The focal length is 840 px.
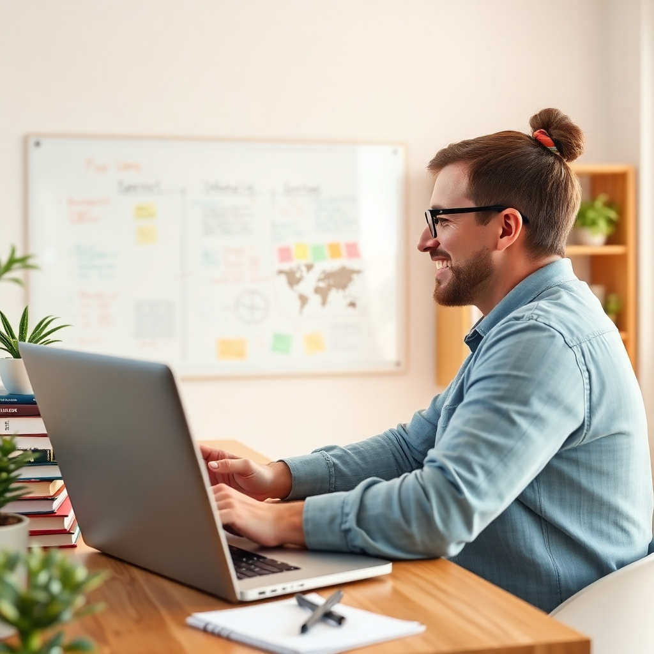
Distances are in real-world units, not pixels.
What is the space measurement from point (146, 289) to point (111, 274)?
0.50ft

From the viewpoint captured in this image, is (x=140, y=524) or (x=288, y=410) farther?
(x=288, y=410)

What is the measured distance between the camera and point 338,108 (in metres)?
3.62

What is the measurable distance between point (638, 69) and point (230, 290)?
2.01 m

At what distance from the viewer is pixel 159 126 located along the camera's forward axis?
137 inches

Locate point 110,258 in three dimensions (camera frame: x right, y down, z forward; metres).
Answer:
(-0.89, -0.28, 3.45)

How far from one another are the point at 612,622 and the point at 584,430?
0.27m

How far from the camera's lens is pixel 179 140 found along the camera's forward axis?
3.48 m

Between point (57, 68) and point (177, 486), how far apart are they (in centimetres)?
288

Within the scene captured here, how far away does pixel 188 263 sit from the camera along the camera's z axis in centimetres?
351

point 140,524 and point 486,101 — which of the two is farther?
point 486,101

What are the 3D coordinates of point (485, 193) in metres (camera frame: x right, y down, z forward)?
(0.29, -0.24, 1.53)

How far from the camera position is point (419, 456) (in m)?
1.58

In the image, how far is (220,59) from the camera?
3.51 meters

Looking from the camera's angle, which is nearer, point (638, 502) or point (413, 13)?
point (638, 502)

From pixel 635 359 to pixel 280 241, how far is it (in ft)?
5.38

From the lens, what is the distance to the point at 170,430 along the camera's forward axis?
35.3 inches

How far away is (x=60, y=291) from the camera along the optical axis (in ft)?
11.2

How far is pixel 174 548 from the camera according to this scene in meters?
1.00

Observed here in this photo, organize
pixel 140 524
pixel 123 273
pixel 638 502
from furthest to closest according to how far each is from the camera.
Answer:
1. pixel 123 273
2. pixel 638 502
3. pixel 140 524

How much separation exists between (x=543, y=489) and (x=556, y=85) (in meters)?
3.00

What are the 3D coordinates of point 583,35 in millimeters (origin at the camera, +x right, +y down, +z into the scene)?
(1170, -1330, 3842)

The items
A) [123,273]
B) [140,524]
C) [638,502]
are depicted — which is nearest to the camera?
[140,524]
